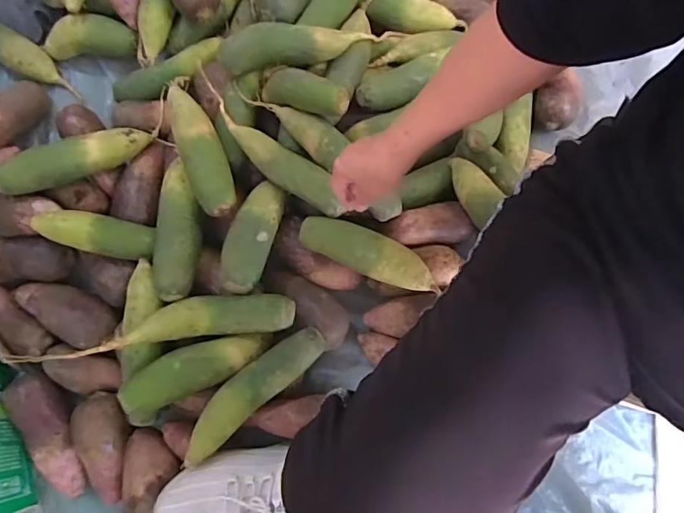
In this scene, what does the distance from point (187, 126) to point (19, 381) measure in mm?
430

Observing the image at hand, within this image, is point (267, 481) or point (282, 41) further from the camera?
point (282, 41)

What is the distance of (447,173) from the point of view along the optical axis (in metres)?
0.72

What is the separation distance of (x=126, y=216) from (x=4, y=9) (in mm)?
479

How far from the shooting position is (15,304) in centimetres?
71.2

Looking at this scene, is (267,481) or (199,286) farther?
(199,286)

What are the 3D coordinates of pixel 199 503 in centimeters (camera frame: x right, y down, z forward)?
(-16.9, 29.3, 56.4)

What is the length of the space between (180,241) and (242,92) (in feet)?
0.78

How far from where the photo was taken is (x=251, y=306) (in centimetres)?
61.5

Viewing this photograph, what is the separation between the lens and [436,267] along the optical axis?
0.67 metres

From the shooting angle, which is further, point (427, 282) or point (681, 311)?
point (427, 282)

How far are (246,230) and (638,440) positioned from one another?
0.61 m

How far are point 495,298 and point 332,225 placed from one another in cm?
32.2

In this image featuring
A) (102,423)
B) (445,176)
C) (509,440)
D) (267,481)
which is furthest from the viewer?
(445,176)

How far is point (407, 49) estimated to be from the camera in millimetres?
732

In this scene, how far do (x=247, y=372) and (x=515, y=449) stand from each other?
38.9 cm

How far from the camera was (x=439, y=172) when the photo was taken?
0.71 metres

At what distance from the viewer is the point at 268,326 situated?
61.6cm

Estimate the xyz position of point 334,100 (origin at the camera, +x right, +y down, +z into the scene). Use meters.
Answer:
(-0.010, -0.200, 0.611)

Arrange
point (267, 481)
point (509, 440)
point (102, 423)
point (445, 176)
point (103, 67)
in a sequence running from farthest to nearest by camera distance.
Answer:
point (103, 67) → point (445, 176) → point (102, 423) → point (267, 481) → point (509, 440)

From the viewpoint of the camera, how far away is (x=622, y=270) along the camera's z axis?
33.5 centimetres

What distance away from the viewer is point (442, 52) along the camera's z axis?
2.326ft

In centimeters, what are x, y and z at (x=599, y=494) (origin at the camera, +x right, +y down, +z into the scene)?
(35.1, 32.5, 65.0)
